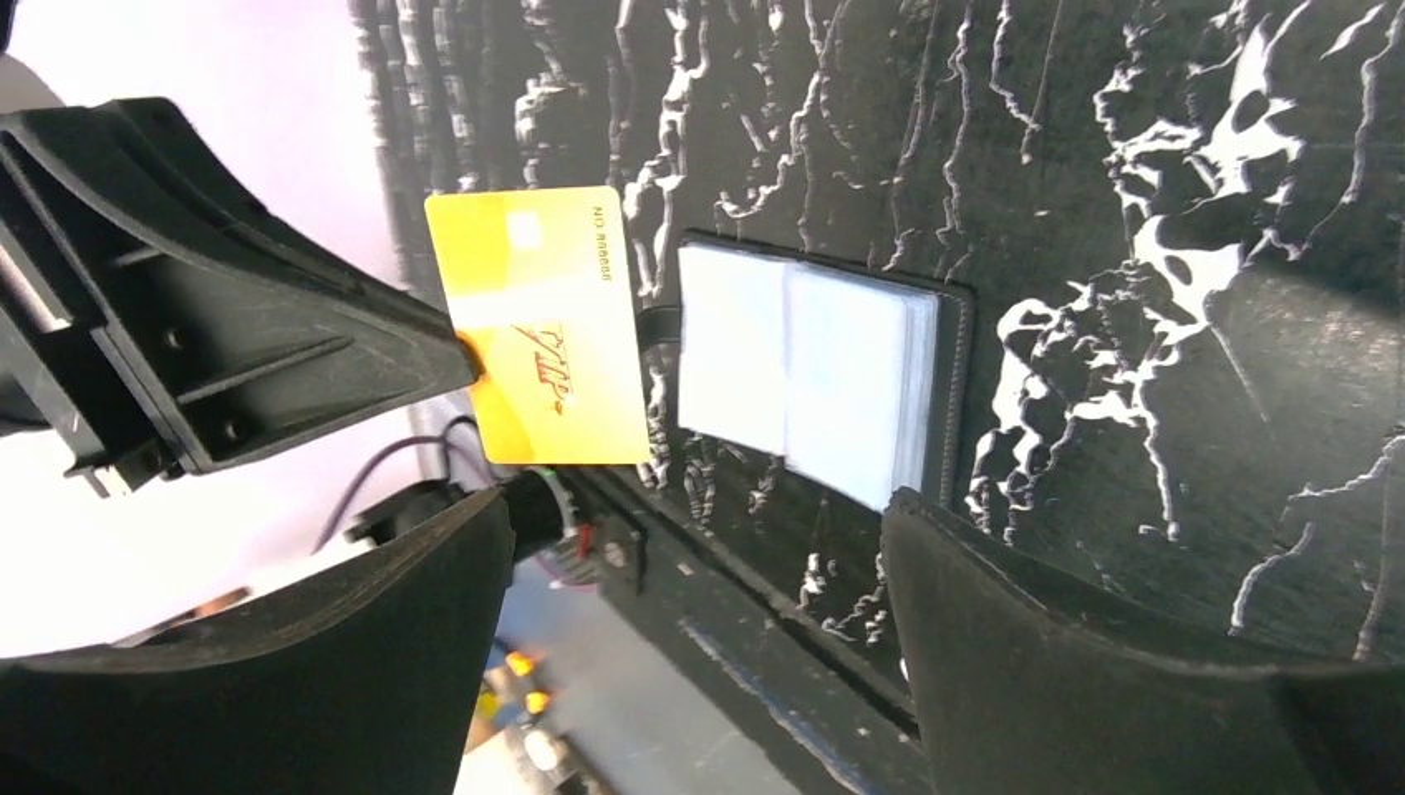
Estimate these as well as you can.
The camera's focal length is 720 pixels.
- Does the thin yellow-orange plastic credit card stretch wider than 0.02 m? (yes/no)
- yes
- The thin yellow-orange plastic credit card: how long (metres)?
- 0.08 m
